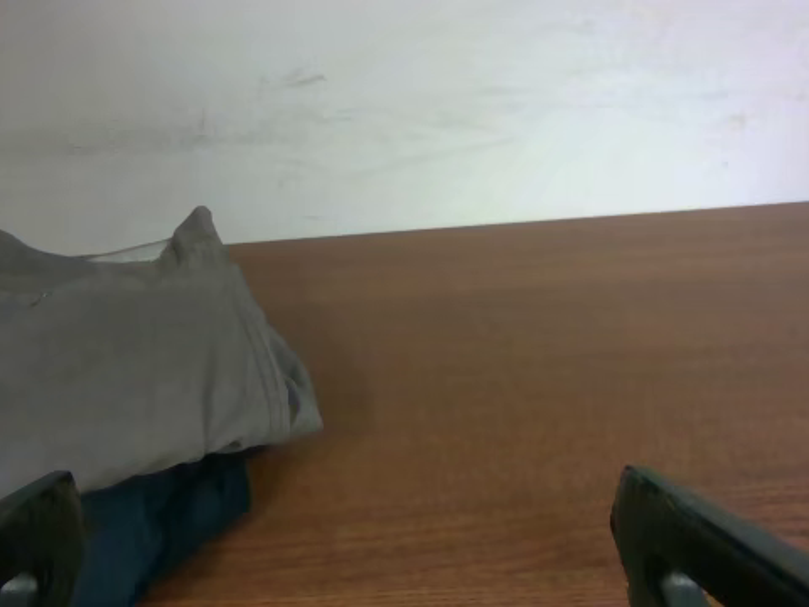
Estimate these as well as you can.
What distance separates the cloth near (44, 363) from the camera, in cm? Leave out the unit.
27.9
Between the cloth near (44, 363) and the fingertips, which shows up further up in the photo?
the cloth near (44, 363)
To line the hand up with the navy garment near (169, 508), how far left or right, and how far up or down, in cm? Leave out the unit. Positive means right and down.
[-8.7, 13.0]
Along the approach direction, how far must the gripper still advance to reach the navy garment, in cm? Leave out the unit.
12.1
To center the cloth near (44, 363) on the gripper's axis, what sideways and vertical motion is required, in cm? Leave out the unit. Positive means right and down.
[-15.8, 7.8]
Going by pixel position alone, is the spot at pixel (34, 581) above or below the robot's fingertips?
below
